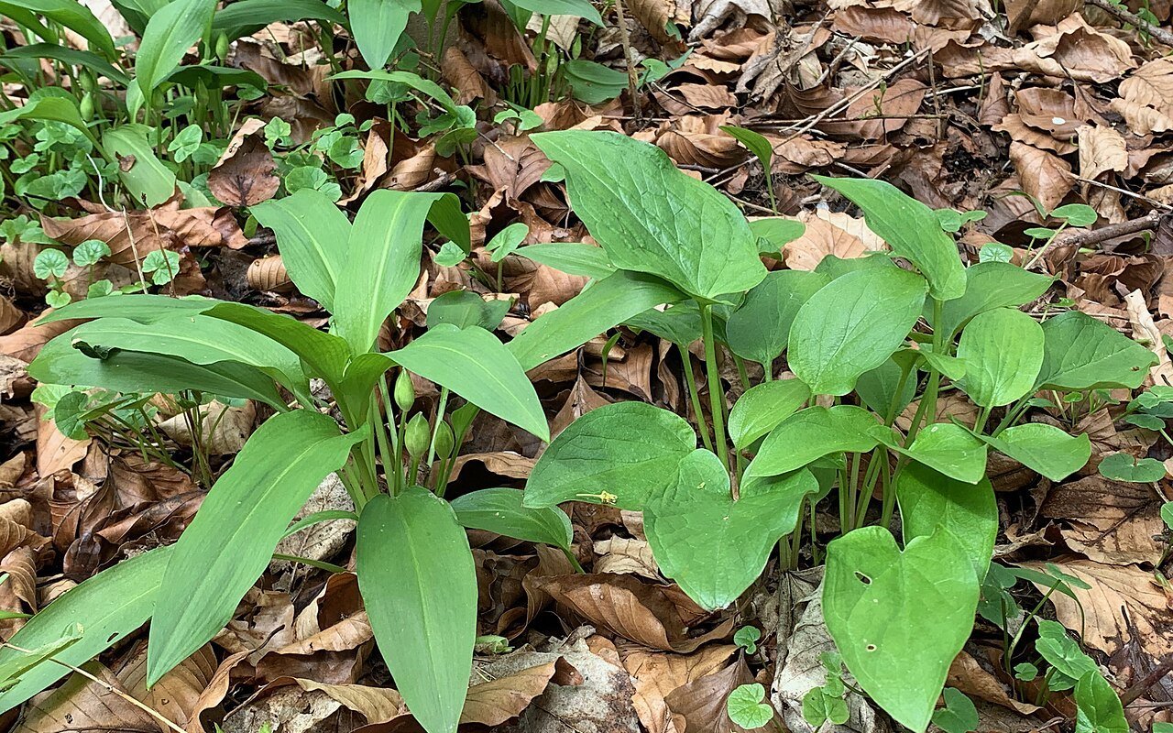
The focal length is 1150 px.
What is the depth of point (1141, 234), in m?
0.84
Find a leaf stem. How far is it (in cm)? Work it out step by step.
Pixel: (715, 385)
Edges: (705, 304), (725, 469)
Size in pixels = √((725 - 705)² + (469 - 304)²) = 166 px
Actual size ≈ 8.1 cm
Distance = focal length × actual size / size in pixels = 1150 × 8.1 / 166 = 56.1 cm
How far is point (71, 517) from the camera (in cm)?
65.8
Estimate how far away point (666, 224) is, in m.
0.55
